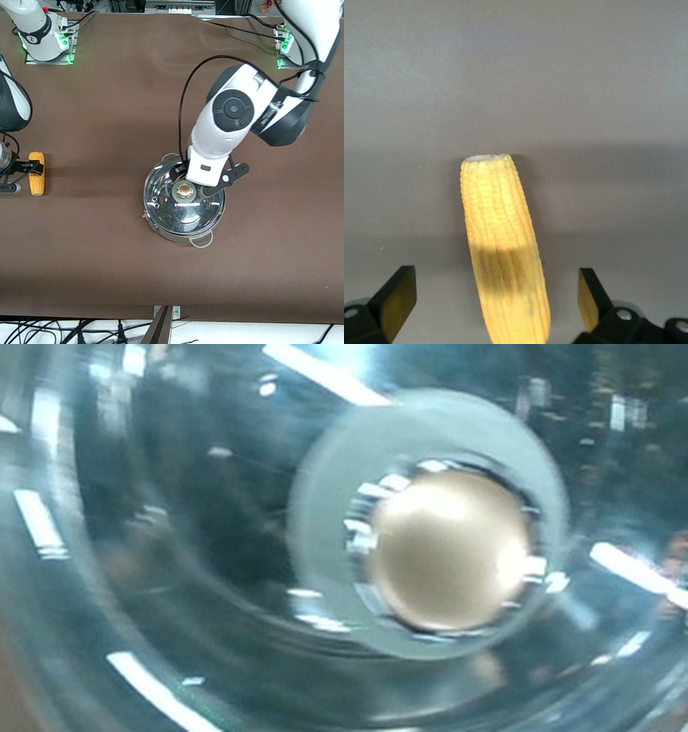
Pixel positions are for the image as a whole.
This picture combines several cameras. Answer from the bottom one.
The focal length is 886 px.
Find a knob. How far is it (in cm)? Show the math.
Pixel: (442, 546)
Edge pixels: (370, 552), (531, 552)
Span in the image = 531 - 370 = 161 px
Physical span ~ 3.6 cm
Distance = focal length * physical span / span in the image = 886 * 3.6 / 161 = 19.8 cm
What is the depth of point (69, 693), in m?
0.243
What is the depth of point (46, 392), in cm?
23.9
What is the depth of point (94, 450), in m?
0.255
